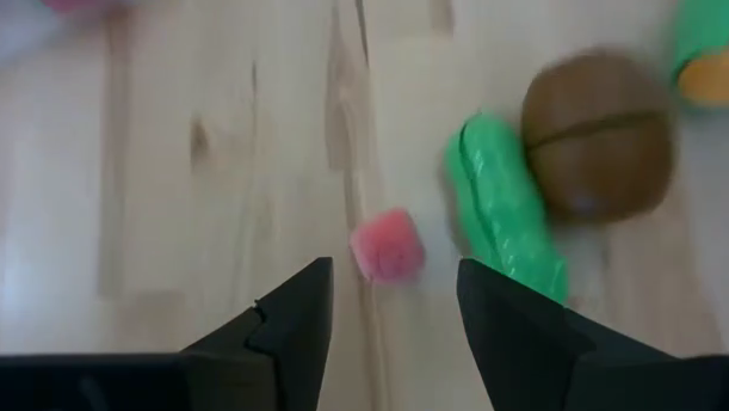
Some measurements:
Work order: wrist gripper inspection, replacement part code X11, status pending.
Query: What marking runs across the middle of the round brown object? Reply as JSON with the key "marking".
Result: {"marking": "a dark line"}
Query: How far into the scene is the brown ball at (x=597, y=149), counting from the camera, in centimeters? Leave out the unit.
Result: 14.3
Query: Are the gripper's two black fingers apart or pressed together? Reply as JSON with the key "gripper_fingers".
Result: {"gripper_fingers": "apart"}
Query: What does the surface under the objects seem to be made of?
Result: Light-coloured wood
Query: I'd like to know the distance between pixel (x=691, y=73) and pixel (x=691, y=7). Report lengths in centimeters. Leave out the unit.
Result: 3.2
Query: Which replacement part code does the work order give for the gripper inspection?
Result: X11
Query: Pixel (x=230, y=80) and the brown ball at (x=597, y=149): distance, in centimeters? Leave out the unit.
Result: 17.3
